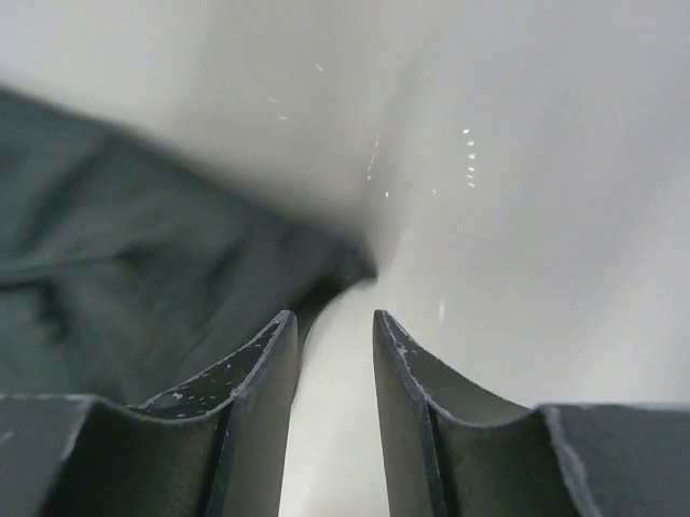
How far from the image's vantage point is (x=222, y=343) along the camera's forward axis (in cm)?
22.0

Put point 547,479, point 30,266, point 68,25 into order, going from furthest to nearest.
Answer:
point 30,266
point 68,25
point 547,479

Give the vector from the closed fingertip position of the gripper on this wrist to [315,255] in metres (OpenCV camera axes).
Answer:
(-0.011, -0.023, 0.063)

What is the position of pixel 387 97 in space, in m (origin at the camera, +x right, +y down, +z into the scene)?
(0.020, -0.076, 0.196)

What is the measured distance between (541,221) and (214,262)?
0.166 m

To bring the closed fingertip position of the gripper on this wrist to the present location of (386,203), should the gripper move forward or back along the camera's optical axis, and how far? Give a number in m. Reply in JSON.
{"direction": "forward", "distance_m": 0.058}

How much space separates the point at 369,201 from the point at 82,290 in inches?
5.93

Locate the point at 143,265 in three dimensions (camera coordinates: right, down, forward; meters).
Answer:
(-0.100, 0.002, 0.209)

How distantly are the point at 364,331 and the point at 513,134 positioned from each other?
12.3 centimetres

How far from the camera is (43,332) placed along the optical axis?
215mm

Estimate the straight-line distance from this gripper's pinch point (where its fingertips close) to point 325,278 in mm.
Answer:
68

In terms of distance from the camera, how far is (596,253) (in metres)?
0.217

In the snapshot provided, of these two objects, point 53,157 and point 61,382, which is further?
point 61,382

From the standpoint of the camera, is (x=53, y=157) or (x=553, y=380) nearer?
(x=53, y=157)

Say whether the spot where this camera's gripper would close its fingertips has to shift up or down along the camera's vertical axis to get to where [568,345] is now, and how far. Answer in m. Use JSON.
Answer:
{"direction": "down", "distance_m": 0.025}

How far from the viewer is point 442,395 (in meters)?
0.077

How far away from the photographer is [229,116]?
19.5 cm

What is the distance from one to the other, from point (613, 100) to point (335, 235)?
148mm

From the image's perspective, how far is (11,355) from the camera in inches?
8.55

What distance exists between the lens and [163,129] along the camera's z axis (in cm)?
19.5

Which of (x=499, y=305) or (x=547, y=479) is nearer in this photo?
(x=547, y=479)

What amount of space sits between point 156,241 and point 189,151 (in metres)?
0.047

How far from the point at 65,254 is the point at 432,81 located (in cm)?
19.6

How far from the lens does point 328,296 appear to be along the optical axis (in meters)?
0.218

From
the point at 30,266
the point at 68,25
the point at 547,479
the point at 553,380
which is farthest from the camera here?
the point at 553,380

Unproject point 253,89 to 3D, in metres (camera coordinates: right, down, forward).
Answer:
(-0.042, -0.079, 0.193)

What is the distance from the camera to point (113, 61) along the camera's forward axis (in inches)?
7.39
